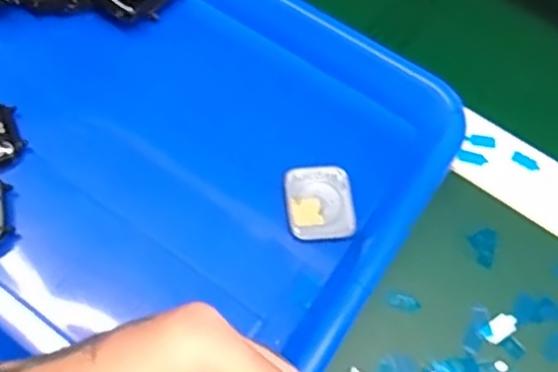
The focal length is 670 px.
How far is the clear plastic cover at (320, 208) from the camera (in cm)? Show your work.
Endpoints: (319, 166), (319, 241)
True size: about 3.9 cm
Size in the image = 241 - 166 = 75 px
Depth = focal length * true size / size in the image = 670 * 3.9 / 75 = 34.8 cm
